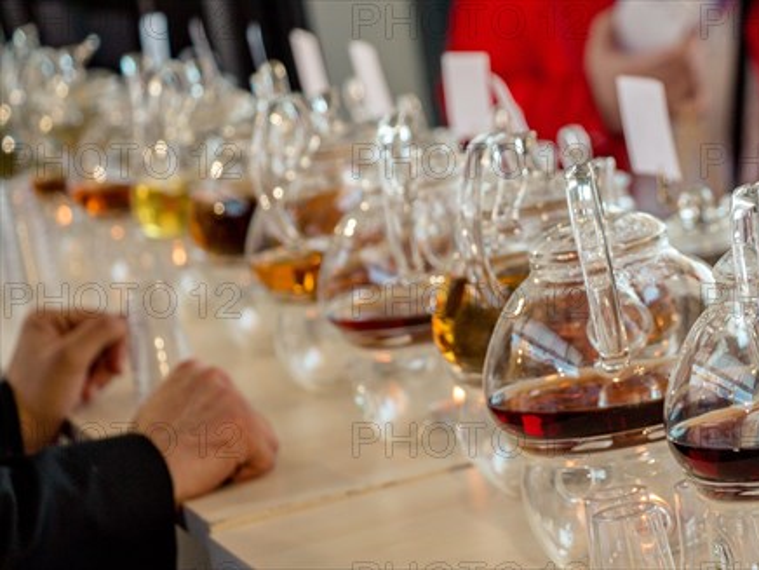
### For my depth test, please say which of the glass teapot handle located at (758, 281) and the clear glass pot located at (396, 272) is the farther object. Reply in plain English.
For the glass teapot handle located at (758, 281) versus the clear glass pot located at (396, 272), the deeper object is the clear glass pot.

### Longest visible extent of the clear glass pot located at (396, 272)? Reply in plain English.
From one end to the other, the clear glass pot located at (396, 272) is roughly 0.22 metres.

